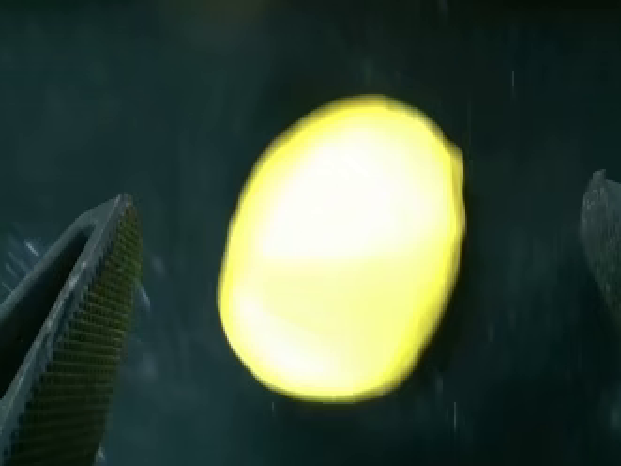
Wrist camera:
how far away is the point at (x=291, y=451) from the camera in this shot
No need to be exact.
The distance from the camera to the point at (x=291, y=451) is 197 millimeters.
How far away does the point at (x=274, y=68) sit from the point where this was shot? No need to be exact.
The depth of the point at (x=274, y=68) is 188 millimeters.
camera to the point at (x=394, y=168) distance pls
No need to be exact.
The point at (x=394, y=168) appears at a camera distance of 141 millimeters.
Which is the more faraway one, the point at (x=203, y=53) or the point at (x=265, y=258)?
Of the pair the point at (x=203, y=53) and the point at (x=265, y=258), the one farther out is the point at (x=203, y=53).
Camera-to-point at (x=284, y=419) range? No need to be exact.
Looking through the camera, the point at (x=284, y=419) is about 197 millimeters away.
Tell me the distance from the camera to the point at (x=169, y=213). No need to be exact.
The camera sees the point at (x=169, y=213) at a depth of 194 millimeters.
Using depth, how far is the point at (x=203, y=53) from the point at (x=291, y=451)? No need to be exact.
The distance of the point at (x=203, y=53) from the point at (x=291, y=451) is about 130 millimeters.
